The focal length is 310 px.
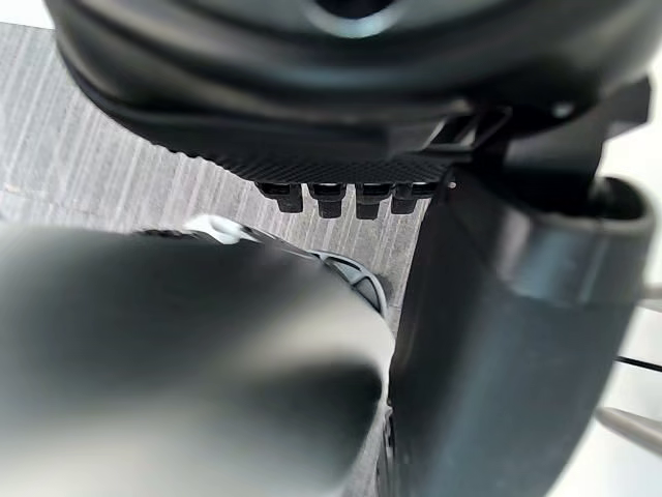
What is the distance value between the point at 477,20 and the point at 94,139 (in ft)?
2.96

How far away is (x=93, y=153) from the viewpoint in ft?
2.23

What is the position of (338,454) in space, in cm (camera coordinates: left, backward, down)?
(0.1, -6.6, 4.1)

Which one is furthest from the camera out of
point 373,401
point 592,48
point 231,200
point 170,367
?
point 231,200

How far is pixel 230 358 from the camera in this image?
6.7cm

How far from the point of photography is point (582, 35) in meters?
0.04

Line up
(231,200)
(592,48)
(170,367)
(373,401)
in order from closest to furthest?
(592,48) < (170,367) < (373,401) < (231,200)

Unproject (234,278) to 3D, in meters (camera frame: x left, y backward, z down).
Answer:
(0.028, -0.078, 0.003)

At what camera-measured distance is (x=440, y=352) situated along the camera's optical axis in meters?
0.06

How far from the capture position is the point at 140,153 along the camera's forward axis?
0.67 meters

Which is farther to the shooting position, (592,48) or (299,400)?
(299,400)

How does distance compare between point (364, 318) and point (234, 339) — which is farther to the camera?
point (364, 318)

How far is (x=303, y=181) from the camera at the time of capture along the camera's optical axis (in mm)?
87

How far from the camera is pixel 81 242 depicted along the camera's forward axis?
64 millimetres

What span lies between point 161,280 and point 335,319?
0.04m

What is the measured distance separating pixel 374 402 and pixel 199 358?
0.04 meters

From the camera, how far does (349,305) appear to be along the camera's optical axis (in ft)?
0.32

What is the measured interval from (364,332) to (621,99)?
0.245ft

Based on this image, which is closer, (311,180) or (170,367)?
(170,367)

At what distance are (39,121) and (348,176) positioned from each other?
987 mm

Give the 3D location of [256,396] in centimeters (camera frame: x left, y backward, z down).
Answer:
(1.9, -6.5, 2.8)

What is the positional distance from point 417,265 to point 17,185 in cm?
100.4

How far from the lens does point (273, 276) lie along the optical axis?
8.3 centimetres
